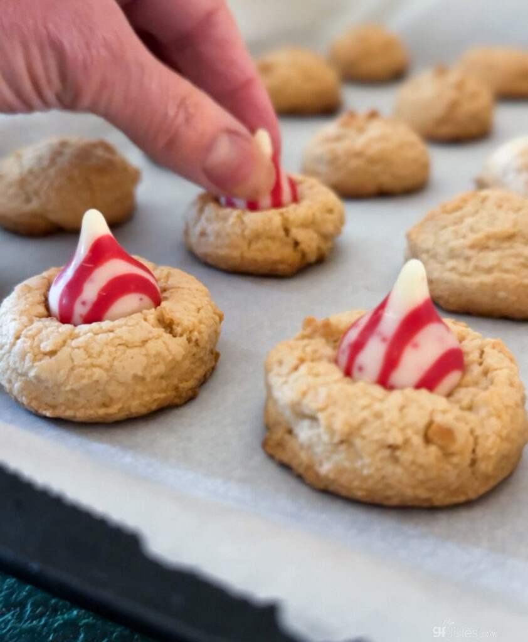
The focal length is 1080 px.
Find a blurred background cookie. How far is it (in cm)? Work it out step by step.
Pixel: (367, 156)
Edge pixels: (304, 152), (428, 161)
Span in the image = √((428 − 304)² + (161 − 152)²) = 124 px
Physical span ≈ 3.7 cm
Distance from the camera = focal length × physical span / span in the image = 1080 × 3.7 / 124 = 32.2 cm
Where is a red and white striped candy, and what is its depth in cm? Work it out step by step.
Pixel: (404, 341)
Edge pixels: (401, 269), (418, 387)
Span in the image = √((418 − 401)² + (387 − 269)²) = 119 px
Physical span ≈ 2.3 cm
Distance from the camera = focal length × physical span / span in the image = 1080 × 2.3 / 119 = 20.9 cm
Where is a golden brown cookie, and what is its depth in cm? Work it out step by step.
Pixel: (266, 232)
Edge pixels: (186, 241), (343, 222)
Span in the image = √((343 − 186)² + (241 − 222)²) = 158 px
Physical span ≈ 4.0 cm
Distance from the camera = focal length × physical span / span in the image = 1080 × 4.0 / 158 = 27.3 cm
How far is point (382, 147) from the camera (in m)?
0.317
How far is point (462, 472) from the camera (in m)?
0.202
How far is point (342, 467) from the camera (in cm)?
20.2
